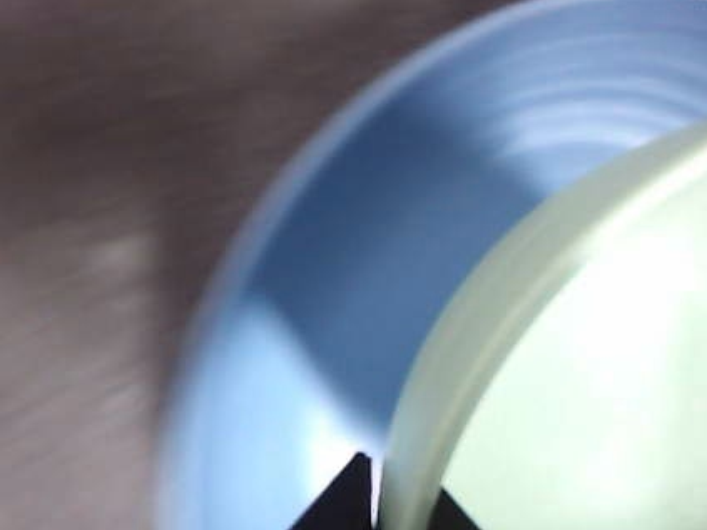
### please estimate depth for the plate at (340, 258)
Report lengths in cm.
The plate at (340, 258) sits about 16.4 centimetres away.

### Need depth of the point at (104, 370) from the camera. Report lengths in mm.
Its depth is about 164 millimetres.

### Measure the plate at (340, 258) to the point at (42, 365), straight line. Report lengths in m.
It's about 0.066 metres.

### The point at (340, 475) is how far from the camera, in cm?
Maybe 11.2 centimetres.

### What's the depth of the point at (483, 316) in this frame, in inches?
Close to 3.7 inches.

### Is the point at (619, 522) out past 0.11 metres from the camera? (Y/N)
Y

